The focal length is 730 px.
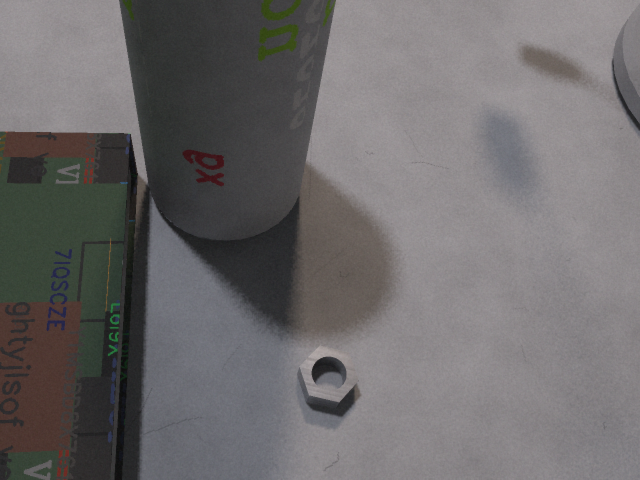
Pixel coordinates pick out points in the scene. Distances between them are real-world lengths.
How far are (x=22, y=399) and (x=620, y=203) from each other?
0.707ft

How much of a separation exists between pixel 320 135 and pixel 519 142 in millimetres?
78

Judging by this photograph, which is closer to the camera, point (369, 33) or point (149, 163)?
point (149, 163)

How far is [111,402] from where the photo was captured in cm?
19.2

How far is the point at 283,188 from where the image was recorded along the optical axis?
22.7 cm

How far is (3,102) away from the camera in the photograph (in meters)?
0.26

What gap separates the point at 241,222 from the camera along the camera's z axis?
23.2 centimetres

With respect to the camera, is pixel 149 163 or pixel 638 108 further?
pixel 638 108

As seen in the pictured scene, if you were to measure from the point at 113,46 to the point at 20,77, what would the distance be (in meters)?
0.04

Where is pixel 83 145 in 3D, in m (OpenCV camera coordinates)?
(-0.074, -0.030, 0.228)

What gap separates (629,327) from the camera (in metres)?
0.25

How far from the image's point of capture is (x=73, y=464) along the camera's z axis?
0.604ft

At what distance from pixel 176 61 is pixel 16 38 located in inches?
5.50

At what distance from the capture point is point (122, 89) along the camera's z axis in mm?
271

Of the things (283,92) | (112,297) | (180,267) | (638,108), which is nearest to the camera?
(283,92)

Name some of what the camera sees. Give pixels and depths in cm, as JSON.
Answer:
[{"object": "nut", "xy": [334, 361], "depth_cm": 22.6}]

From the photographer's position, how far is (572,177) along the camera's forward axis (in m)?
0.28

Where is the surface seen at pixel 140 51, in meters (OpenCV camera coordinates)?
(-0.043, -0.045, 0.175)
